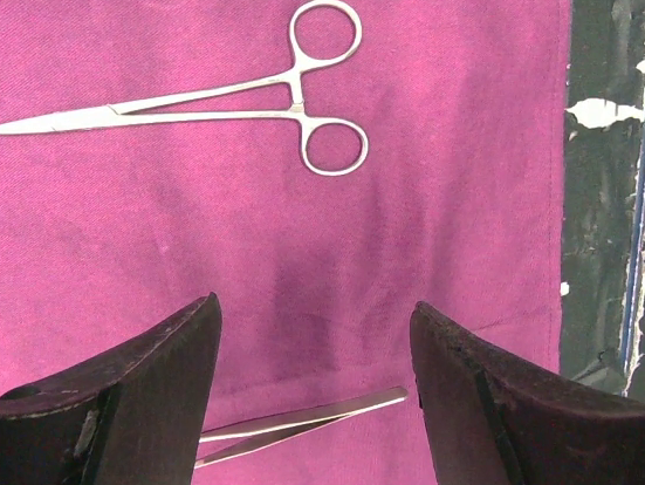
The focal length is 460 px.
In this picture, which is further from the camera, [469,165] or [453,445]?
[469,165]

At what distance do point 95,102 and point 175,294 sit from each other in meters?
0.083

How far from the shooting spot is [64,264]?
0.606ft

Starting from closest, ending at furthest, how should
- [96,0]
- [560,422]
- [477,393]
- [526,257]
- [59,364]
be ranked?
[560,422] < [477,393] < [96,0] < [59,364] < [526,257]

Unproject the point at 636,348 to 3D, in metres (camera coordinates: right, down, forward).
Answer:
(0.180, 0.061, 0.262)

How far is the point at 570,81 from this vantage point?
8.29 inches

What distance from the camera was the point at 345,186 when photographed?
20.0 centimetres

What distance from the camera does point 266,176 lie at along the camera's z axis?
0.631 feet

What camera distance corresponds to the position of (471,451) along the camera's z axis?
0.089m

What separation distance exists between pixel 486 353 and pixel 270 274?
0.400 ft

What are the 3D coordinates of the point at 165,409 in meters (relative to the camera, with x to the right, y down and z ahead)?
(-0.034, 0.036, 0.098)

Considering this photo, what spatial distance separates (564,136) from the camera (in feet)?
0.712

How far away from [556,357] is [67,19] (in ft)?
0.894

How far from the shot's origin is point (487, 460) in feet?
0.265

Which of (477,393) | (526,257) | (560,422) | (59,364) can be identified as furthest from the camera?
(526,257)

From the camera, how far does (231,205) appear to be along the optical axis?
19.3cm

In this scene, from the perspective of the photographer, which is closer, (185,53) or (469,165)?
(185,53)

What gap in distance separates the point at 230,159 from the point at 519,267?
5.87 inches

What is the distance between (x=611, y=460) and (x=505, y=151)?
0.594 feet

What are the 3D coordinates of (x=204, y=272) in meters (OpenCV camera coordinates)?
(-0.051, 0.013, 0.198)

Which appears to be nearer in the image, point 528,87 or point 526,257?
point 528,87

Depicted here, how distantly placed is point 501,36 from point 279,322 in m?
0.157

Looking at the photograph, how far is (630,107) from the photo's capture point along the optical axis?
8.68 inches
